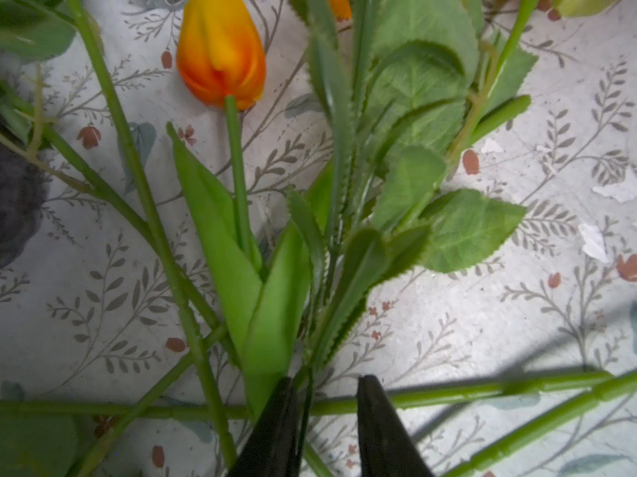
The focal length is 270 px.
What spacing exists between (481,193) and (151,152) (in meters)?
0.151

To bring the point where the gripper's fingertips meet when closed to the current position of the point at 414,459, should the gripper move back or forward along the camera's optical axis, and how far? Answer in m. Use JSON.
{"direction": "back", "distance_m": 0.035}

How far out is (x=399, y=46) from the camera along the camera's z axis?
0.082 m

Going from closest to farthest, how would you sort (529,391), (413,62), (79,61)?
(413,62), (529,391), (79,61)

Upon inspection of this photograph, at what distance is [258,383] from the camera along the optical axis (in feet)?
0.335

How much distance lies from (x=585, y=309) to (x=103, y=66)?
0.777 ft

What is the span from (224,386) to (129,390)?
46 mm

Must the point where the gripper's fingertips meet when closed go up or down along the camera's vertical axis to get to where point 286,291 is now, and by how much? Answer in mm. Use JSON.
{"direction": "up", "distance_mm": 31}

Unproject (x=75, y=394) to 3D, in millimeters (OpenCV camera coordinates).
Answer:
(-116, 70, 130)

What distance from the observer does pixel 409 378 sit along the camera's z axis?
11.7 centimetres

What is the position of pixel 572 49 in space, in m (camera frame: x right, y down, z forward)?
(0.112, -0.078, 0.116)

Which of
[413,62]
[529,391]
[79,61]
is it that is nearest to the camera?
[413,62]

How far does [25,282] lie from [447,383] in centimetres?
20.4

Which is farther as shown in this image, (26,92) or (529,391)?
(26,92)

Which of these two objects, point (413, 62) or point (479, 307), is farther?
point (479, 307)

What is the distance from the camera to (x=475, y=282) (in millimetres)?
116

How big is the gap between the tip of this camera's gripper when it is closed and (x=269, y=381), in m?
0.022

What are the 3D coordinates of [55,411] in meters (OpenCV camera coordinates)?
(-0.118, 0.073, 0.123)

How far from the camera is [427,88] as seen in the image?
8.4cm

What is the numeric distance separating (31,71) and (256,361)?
175 mm

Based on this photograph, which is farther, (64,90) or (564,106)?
(64,90)

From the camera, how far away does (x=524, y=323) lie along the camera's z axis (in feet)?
0.374

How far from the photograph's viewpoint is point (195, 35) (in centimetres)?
10.3

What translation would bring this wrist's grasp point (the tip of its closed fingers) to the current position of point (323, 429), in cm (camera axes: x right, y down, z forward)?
(0.0, 2.9, 2.4)

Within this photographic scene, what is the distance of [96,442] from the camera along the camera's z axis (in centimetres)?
12.8

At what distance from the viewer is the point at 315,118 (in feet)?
0.409
